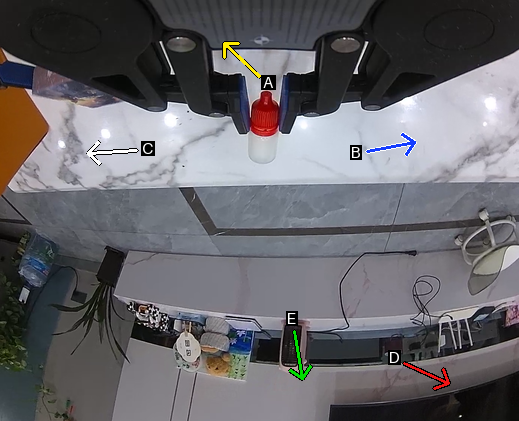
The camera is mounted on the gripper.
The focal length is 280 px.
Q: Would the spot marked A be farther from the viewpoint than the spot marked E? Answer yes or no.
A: no
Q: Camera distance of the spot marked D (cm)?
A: The spot marked D sits 96.0 centimetres from the camera.
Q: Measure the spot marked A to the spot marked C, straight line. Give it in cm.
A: Measured point to point, the spot marked A and the spot marked C are 33.8 centimetres apart.
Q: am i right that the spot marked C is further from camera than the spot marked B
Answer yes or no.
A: yes
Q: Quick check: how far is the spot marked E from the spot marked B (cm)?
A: The distance separating the spot marked E and the spot marked B is roughly 131.3 centimetres.
